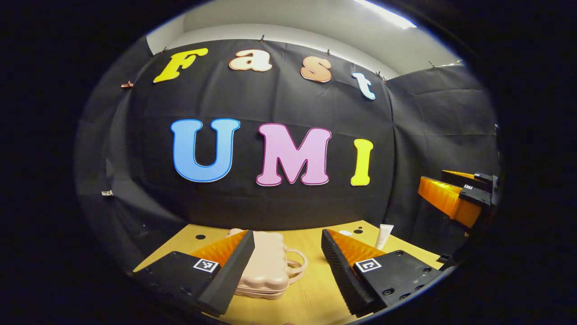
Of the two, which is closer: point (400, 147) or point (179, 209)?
point (179, 209)

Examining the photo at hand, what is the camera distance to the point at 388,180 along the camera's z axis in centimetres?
92.6

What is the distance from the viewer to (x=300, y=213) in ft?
2.42

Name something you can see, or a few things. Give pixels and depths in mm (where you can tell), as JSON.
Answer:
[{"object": "wooden table", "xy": [311, 289]}, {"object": "white tube", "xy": [384, 236], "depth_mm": 437}, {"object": "small pink suitcase", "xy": [263, 266]}]

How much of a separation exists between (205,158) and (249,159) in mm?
213

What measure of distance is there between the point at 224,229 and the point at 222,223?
0.118 ft

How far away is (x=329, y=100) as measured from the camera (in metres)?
0.77

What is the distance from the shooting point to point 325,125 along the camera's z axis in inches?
29.92

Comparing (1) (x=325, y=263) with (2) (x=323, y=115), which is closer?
(1) (x=325, y=263)

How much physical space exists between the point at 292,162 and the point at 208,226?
603mm

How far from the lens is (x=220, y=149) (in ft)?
1.99

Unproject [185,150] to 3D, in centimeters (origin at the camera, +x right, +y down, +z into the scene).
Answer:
(-50.2, -8.1, 55.9)

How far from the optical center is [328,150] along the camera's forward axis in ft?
2.50

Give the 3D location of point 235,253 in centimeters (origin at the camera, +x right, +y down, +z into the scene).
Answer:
(-4.4, 7.9, 8.9)

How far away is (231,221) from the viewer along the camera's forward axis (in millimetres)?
659

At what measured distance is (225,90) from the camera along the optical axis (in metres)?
0.60

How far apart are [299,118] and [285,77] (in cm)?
30.3

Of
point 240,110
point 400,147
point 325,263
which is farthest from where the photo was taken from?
point 400,147
